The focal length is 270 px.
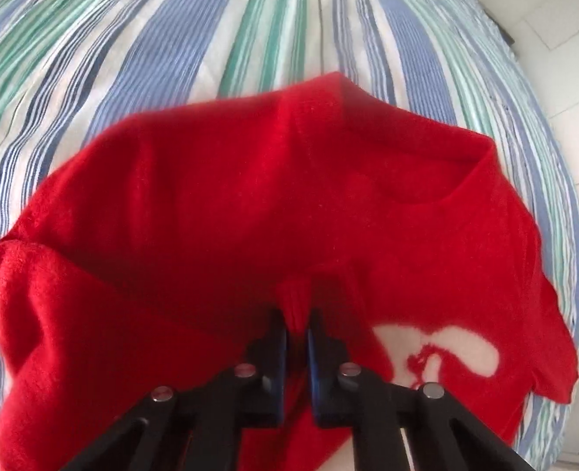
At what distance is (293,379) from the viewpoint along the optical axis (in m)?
0.104

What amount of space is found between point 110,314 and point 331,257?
10.9 cm

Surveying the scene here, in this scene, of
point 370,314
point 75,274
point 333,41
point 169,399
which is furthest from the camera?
point 333,41

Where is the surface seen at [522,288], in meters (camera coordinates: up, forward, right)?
(-0.041, 0.157, 0.192)

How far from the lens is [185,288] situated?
4.40 inches

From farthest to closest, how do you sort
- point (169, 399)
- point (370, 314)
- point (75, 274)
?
point (370, 314), point (75, 274), point (169, 399)

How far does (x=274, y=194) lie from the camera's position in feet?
0.409

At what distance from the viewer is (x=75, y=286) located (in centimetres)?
9.4

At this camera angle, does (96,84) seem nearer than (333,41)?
Yes

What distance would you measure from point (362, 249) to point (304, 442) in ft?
0.334

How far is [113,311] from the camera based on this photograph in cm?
10.1

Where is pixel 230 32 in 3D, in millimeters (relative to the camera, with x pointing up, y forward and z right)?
(135, 139, -40)

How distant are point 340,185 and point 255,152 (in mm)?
46

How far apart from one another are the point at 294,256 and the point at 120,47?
17.4 centimetres

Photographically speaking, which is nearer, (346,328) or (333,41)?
(346,328)

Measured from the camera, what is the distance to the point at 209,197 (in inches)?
4.70

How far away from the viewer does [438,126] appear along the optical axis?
6.08 inches

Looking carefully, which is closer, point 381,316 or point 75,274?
point 75,274

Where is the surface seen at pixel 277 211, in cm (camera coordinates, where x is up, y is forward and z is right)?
(1.1, 12.5, -0.6)

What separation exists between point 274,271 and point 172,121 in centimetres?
9.0

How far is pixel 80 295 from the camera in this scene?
0.309 feet

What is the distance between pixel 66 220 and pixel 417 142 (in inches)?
7.94

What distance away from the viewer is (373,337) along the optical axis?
125 millimetres
